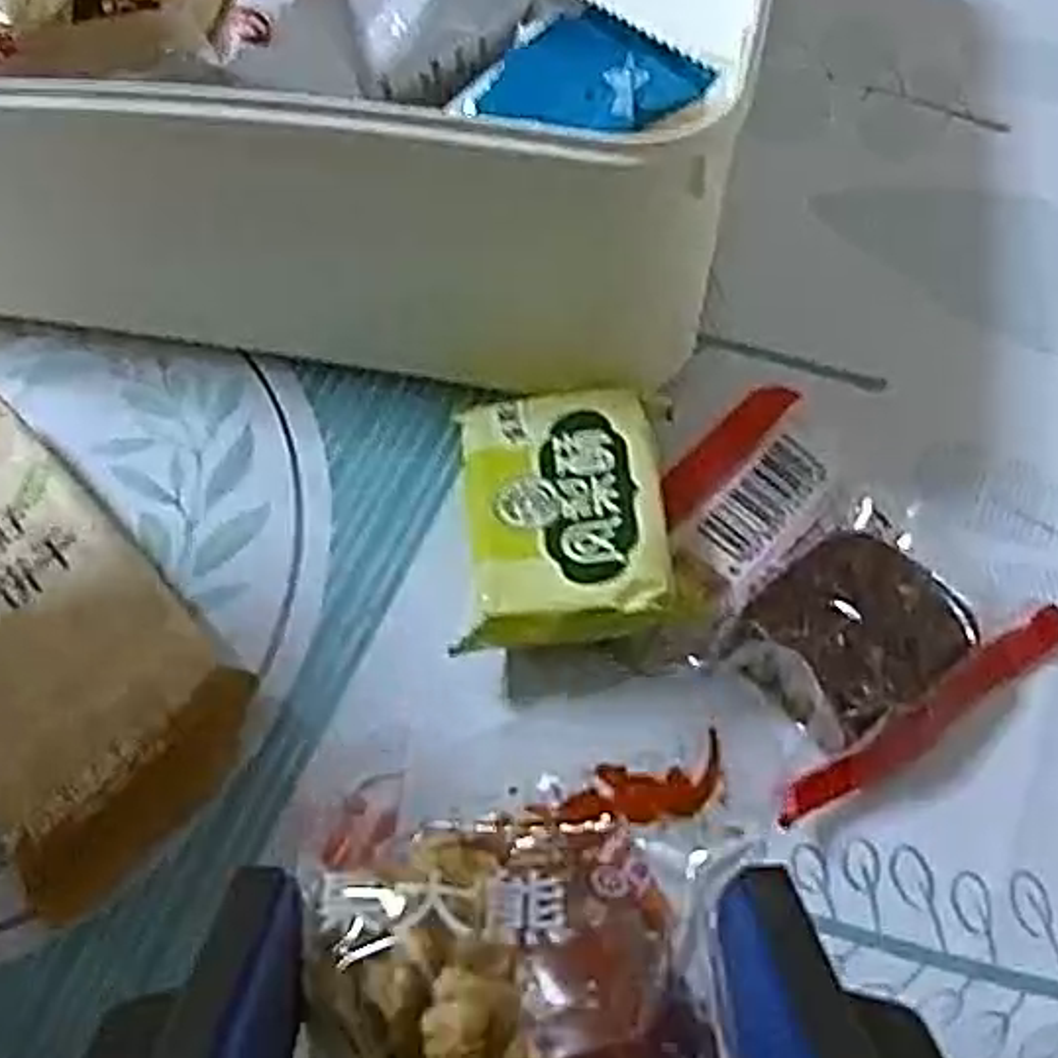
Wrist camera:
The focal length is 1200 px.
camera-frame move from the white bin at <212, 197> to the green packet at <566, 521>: 72 mm to the right, 67 mm down and 7 mm forward
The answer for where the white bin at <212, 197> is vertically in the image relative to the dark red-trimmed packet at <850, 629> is up.
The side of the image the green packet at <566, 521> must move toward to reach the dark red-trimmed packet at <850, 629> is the right.
